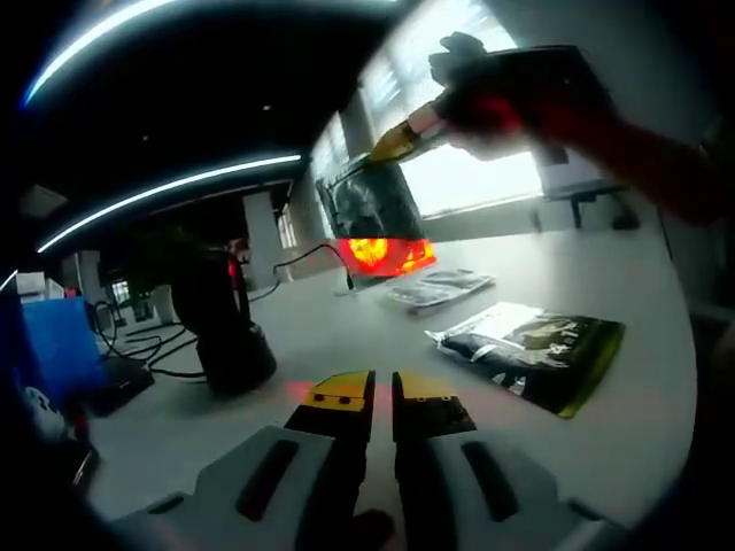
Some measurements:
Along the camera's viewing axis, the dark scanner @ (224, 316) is 19 centimeters out.
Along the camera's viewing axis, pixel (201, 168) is 295 centimeters out.
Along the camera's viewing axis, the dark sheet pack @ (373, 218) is 27 centimeters out.
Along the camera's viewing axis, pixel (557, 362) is 12 centimeters out.
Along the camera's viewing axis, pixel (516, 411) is 10 centimeters out.
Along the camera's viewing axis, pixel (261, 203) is 511 centimeters out.
